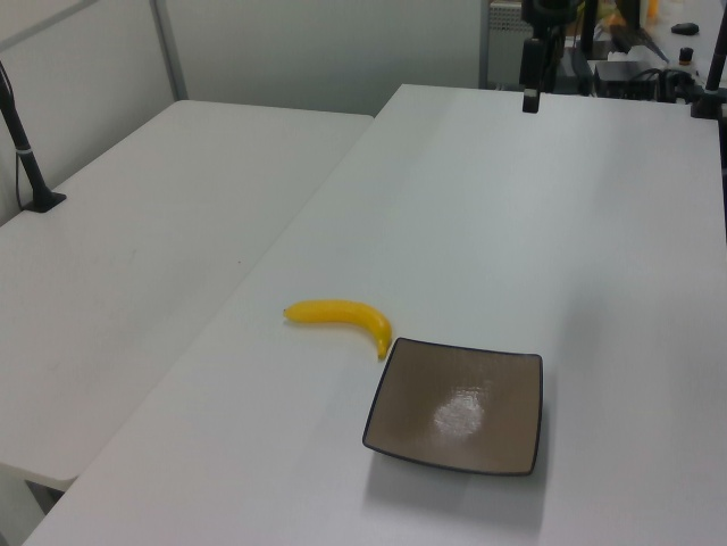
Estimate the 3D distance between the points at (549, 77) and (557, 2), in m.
0.146
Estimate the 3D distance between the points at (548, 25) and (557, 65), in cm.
11.0
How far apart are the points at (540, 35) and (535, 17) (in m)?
0.024
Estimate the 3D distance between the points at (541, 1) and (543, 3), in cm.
0.4
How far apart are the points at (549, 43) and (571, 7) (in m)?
0.053
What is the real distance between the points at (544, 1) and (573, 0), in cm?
3.9
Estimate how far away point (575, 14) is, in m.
0.926
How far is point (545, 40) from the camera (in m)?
0.928
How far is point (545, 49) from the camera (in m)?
0.937
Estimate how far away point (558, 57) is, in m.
1.001
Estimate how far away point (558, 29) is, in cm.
97.1
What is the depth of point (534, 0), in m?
0.913
